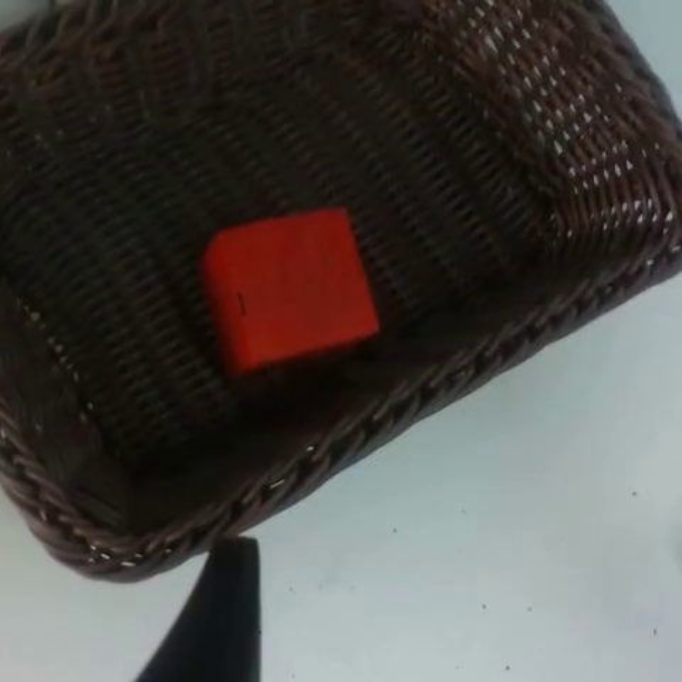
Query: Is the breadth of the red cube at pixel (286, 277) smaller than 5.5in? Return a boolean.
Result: True
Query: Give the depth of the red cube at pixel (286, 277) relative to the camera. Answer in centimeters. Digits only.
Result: 31.1
